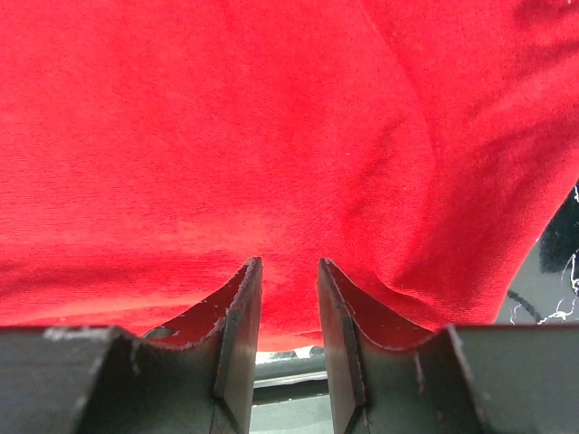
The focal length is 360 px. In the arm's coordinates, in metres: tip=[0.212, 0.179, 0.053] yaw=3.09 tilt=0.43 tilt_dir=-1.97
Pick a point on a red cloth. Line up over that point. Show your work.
Red cloth: at (393, 139)
Going straight down, the gripper lands at: (277, 221)
Gap right in the image ≈ 0.055 m
Gap up in the image ≈ 0.043 m
Image right, in the arm's axes = (cos(yaw), sin(yaw)) = (cos(3.09), sin(3.09)) = (-0.999, 0.052)
Image up, in the arm's axes = (-sin(yaw), cos(yaw)) = (-0.052, -0.999)
Move = gap right * image right + gap up * image up = 0.055 * (-0.999, 0.052) + 0.043 * (-0.052, -0.999) = (-0.057, -0.040) m
New position = tip + move = (0.212, 0.179) + (-0.057, -0.040) = (0.155, 0.139) m
Length of the move = sqrt((-0.057)^2 + (-0.040)^2) = 0.070 m
Lined up before moving (within 0.02 m)? 0.070 >= 0.02, so no
